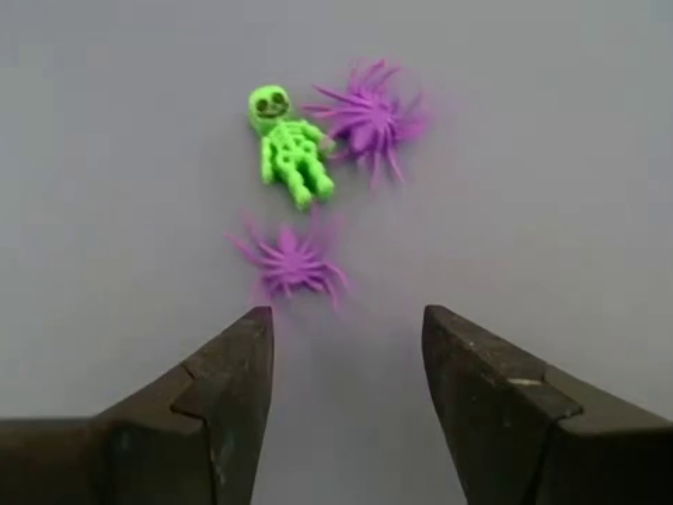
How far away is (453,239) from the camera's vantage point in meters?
0.13

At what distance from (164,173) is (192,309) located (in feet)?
0.13

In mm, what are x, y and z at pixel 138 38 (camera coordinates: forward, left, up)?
(137, 61, 66)

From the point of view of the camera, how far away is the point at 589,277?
0.419ft

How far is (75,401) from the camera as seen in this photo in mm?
113

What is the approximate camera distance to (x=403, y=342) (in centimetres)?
12.1

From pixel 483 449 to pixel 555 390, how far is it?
0.073 ft

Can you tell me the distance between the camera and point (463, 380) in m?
0.09

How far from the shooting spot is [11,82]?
0.13 meters

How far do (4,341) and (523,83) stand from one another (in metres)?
0.16

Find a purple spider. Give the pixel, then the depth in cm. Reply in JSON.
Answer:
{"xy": [369, 119], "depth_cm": 12.6}

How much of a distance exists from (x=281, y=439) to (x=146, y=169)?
0.271ft

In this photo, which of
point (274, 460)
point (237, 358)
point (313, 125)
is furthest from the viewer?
point (313, 125)

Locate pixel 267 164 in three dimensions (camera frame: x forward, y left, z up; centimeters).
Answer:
(12.1, 1.9, 2.3)

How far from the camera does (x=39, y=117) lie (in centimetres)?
13.0

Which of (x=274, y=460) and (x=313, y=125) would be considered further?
(x=313, y=125)

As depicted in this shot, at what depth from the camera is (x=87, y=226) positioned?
0.12 meters

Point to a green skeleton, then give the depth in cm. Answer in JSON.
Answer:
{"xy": [288, 140], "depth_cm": 12.1}

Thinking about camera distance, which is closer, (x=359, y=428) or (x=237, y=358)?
(x=237, y=358)
